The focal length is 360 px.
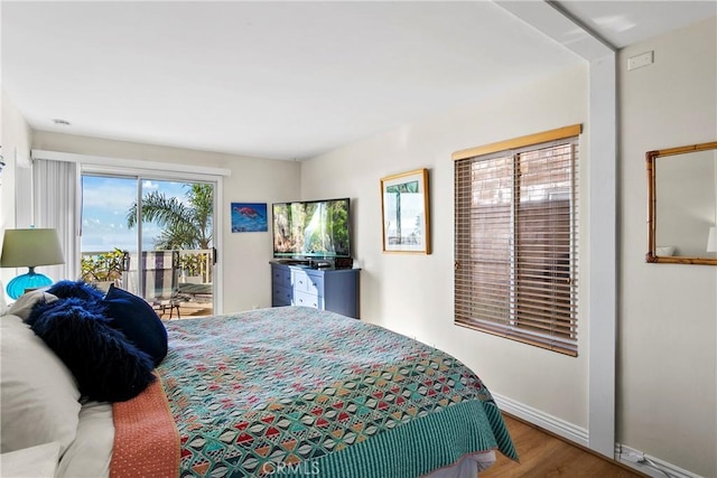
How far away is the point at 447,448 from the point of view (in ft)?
4.75

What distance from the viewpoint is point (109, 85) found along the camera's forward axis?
2.58 meters

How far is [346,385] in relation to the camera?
1.44 metres

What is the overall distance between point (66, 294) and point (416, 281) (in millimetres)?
2684

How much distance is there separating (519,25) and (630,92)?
0.80 meters

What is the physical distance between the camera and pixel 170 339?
6.76ft

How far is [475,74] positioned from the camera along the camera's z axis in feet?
8.10

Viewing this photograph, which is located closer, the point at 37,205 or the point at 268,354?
the point at 268,354

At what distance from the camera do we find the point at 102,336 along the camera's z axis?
51.6 inches

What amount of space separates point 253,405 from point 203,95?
2.41 m

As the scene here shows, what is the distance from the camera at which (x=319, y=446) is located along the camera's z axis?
3.93ft

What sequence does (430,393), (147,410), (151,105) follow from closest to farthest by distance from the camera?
(147,410), (430,393), (151,105)

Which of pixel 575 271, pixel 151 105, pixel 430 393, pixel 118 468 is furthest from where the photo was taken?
pixel 151 105

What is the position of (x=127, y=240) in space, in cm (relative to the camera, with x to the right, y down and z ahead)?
(-273, 1, 425)

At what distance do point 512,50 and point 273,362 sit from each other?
2.21m

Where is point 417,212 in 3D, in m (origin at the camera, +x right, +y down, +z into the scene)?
(0.56, -0.26, 3.44)

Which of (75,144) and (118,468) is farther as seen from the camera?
(75,144)

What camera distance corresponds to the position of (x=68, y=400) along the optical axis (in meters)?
1.12

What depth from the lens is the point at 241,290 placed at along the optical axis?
16.2 ft

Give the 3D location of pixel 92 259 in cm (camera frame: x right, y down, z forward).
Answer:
(-299, 23, 405)

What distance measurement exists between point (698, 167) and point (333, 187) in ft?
11.7

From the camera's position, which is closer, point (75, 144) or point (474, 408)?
point (474, 408)

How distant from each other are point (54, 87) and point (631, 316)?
13.6 feet
